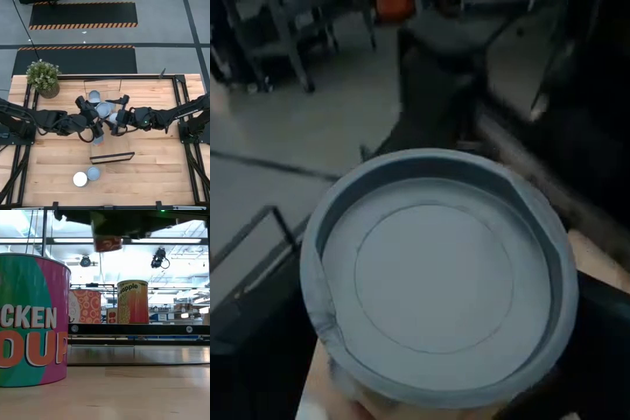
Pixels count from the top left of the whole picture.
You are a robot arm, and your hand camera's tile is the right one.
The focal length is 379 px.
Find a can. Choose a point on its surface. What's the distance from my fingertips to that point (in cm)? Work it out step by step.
Where the fingertips would meet: at (437, 279), depth ≈ 11.0 cm
Can: at (438, 280), depth ≈ 9.7 cm
Ahead = object depth − fingertip depth = 9.7 − 11.0 = -1.3 cm
Right of the fingertips ≈ -0.1 cm
Down from the fingertips ≈ -0.2 cm
Distance = √(ahead² + right² + down²) = √((-1.3)² + (-0.1)² + (-0.2)²) = 1.3 cm
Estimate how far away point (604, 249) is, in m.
0.139
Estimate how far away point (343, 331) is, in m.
0.090
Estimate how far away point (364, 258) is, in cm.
10.0
